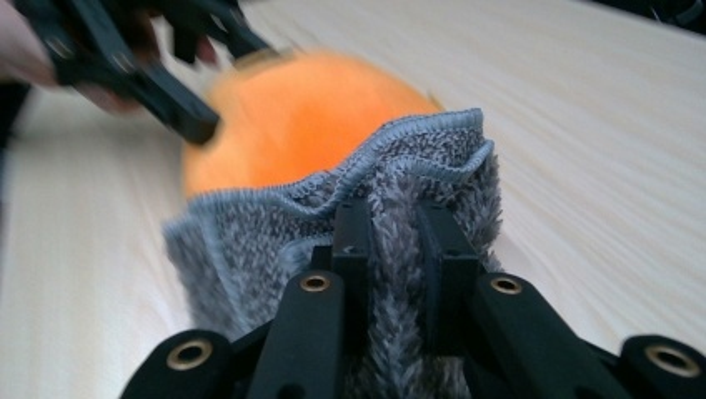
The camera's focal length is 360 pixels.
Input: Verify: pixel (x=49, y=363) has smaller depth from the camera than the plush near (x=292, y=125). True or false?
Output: false
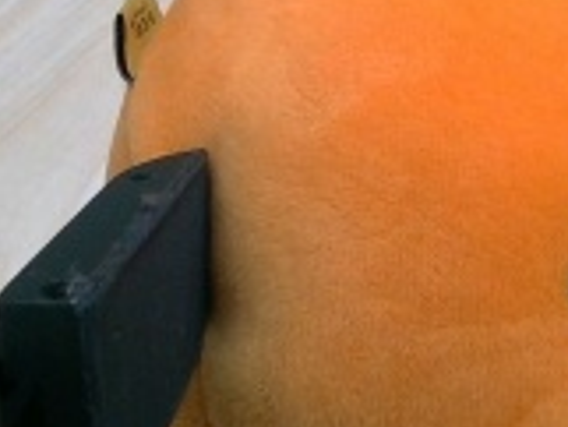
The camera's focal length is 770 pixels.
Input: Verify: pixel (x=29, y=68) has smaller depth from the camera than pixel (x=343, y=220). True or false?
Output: false
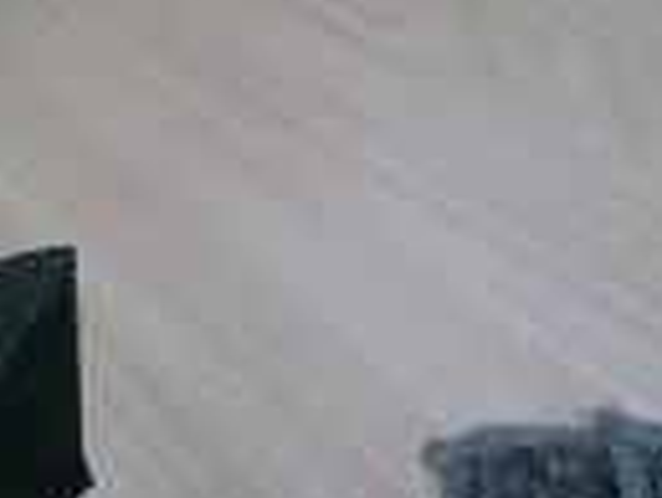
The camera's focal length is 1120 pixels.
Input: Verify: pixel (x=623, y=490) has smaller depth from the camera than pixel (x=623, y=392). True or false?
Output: true
